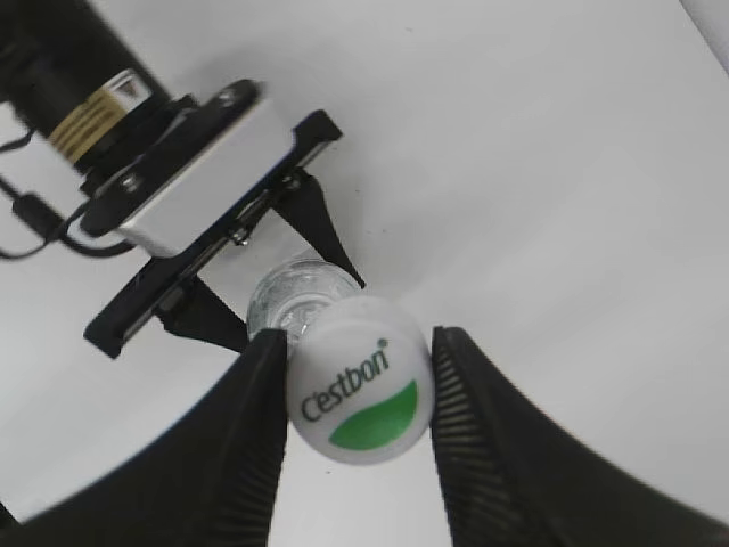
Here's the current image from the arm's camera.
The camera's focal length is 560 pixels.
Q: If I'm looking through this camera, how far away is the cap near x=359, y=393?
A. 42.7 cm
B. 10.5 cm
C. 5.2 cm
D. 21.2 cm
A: B. 10.5 cm
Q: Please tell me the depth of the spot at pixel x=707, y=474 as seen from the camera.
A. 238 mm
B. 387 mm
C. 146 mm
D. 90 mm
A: B. 387 mm
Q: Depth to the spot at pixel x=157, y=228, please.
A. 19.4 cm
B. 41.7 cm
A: A. 19.4 cm
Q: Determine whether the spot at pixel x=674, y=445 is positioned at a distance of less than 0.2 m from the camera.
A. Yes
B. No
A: B. No
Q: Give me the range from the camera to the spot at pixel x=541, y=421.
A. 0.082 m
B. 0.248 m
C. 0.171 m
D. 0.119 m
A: A. 0.082 m
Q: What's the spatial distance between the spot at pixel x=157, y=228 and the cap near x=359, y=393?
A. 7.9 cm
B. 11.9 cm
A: B. 11.9 cm
